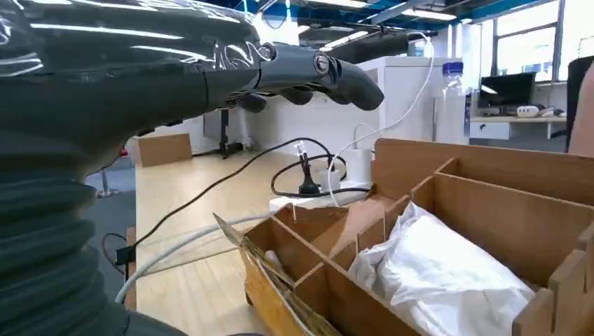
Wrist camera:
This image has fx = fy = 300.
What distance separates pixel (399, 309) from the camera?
14.4 cm
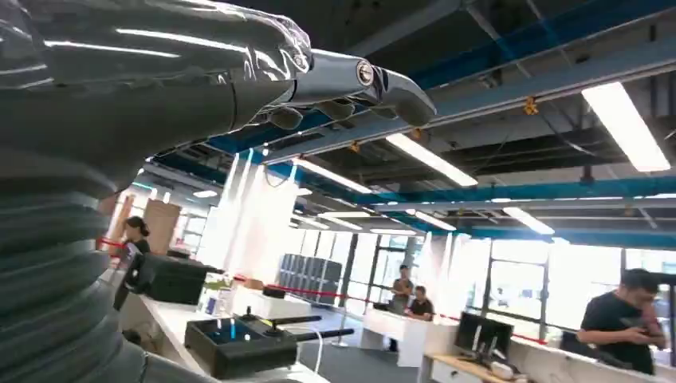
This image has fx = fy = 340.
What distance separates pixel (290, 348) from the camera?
52.3 cm
